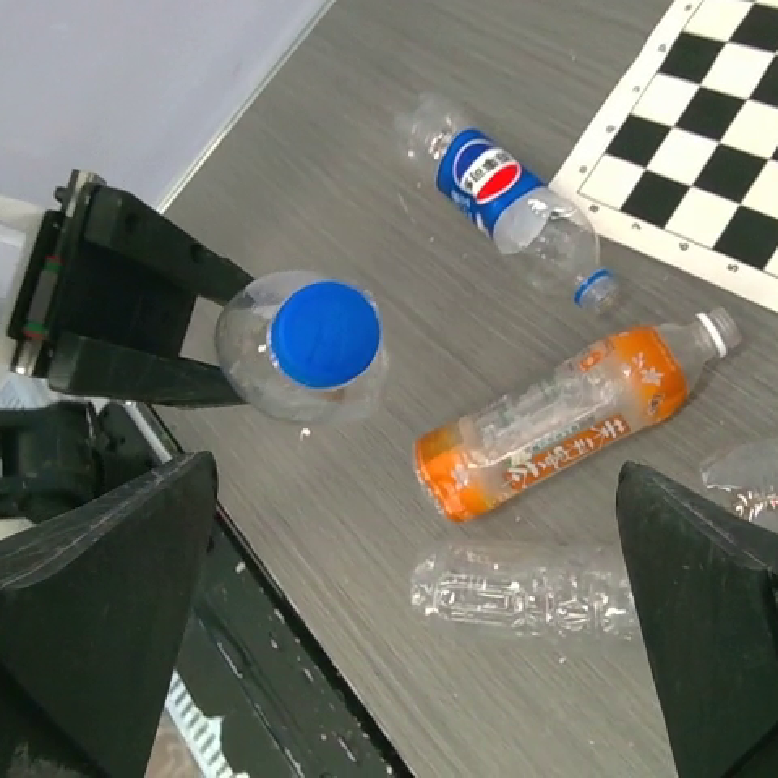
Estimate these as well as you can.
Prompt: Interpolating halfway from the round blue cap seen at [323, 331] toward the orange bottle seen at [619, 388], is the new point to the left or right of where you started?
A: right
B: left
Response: A

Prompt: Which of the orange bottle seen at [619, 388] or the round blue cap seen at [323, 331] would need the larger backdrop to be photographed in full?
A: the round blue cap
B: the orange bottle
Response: B

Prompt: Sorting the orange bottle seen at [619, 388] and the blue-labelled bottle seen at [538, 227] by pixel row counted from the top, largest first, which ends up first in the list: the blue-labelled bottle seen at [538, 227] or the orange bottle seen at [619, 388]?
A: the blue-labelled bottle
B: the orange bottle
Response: B

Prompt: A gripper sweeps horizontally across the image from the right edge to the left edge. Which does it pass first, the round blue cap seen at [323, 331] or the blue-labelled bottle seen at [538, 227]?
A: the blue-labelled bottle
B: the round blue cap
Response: A

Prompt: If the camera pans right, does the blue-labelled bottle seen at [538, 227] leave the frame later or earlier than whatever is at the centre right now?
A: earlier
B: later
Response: B

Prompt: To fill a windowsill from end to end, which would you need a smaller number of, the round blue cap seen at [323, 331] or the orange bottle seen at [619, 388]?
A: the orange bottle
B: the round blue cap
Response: A

